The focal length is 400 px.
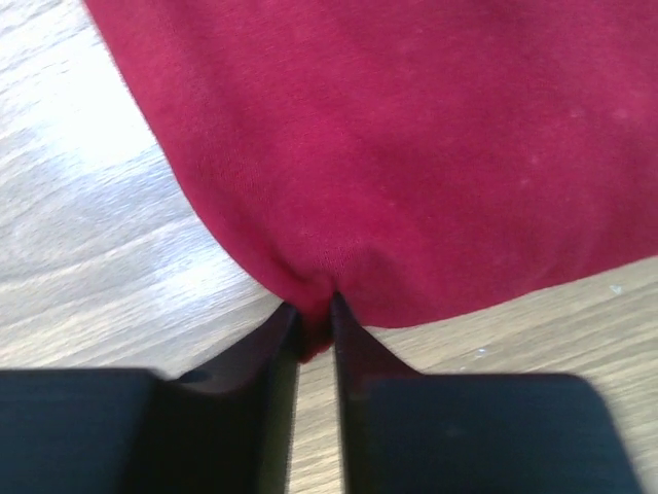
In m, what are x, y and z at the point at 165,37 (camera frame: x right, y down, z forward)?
(-0.047, -0.060, 0.112)

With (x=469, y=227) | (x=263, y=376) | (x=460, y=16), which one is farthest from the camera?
(x=469, y=227)

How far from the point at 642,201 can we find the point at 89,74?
181mm

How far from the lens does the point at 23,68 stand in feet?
0.389

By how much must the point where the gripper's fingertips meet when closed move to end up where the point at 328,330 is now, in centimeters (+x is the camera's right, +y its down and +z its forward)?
(0.5, 1.1, 0.4)

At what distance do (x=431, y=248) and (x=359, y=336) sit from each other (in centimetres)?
5.2

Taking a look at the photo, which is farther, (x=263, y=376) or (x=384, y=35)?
(x=384, y=35)

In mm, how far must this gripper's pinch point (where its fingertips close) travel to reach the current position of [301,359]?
21

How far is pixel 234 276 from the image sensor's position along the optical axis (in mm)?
149

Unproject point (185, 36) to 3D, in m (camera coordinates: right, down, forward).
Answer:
(-0.041, -0.061, 0.113)

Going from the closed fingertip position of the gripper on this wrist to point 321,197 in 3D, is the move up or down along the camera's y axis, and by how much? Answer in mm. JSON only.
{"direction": "up", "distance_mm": 37}

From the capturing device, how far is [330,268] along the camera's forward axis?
0.458ft

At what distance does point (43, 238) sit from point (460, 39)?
0.151m

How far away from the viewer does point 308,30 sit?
114mm

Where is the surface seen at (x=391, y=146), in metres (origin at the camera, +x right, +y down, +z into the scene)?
(0.019, -0.033, 0.128)

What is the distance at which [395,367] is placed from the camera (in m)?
0.081

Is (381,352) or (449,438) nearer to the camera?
(449,438)

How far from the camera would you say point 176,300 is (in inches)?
5.95

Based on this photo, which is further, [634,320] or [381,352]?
[634,320]

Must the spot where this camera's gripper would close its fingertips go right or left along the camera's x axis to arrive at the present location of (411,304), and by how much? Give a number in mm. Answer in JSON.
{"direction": "right", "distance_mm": 36}

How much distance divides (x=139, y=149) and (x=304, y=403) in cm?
12.0

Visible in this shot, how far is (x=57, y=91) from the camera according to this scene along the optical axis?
0.398 ft

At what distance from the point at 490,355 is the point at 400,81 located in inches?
4.56

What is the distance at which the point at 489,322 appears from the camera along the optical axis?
0.532 ft

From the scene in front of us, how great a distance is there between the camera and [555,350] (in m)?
0.169

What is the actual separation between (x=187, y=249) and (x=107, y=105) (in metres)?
0.052

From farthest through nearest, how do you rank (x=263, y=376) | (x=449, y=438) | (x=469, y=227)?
(x=469, y=227) → (x=263, y=376) → (x=449, y=438)
